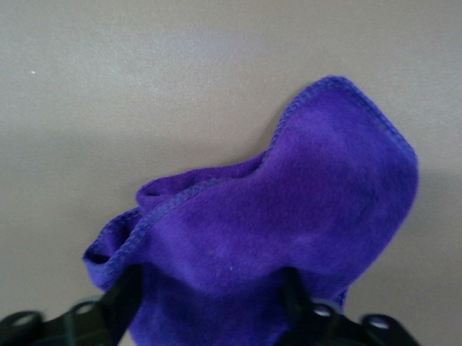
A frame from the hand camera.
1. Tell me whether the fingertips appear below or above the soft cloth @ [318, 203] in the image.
below
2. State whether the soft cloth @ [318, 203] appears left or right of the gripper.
right
